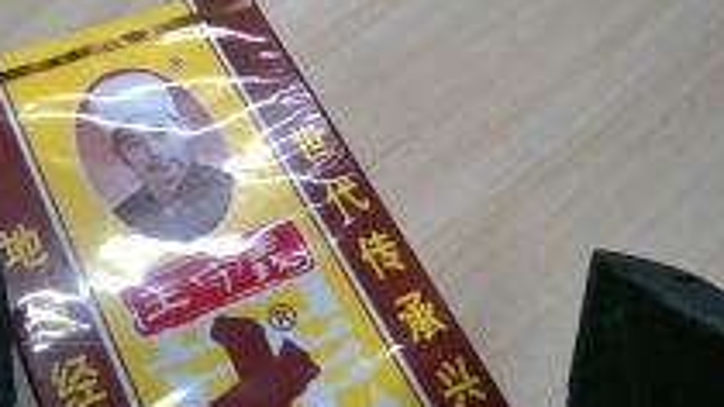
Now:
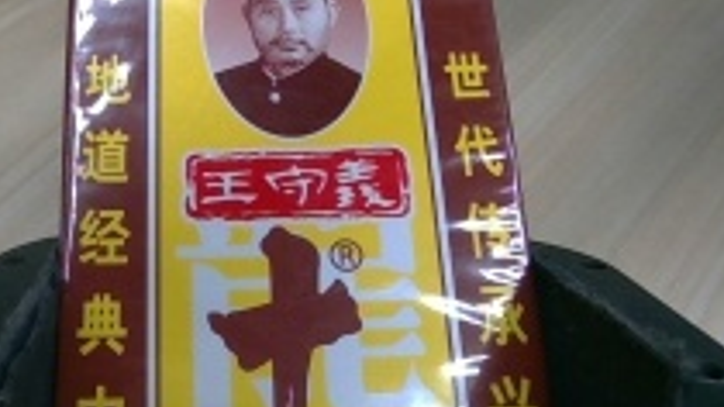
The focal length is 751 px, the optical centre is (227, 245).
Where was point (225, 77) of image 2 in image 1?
moved
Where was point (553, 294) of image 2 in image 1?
on the gripper
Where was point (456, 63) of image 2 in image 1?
moved
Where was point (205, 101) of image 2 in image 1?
moved
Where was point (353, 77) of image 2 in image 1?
moved
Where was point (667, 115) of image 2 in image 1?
out of view
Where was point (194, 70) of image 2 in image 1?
moved
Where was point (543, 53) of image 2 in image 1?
out of view
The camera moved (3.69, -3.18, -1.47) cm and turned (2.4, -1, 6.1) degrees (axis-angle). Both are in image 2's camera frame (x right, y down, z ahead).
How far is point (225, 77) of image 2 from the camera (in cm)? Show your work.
In image 1: it moved, so can't triangulate
Depth ~ 8.8 cm
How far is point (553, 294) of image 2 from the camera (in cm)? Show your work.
In image 1: it moves with the camera, so can't triangulate
Depth ~ 8.0 cm
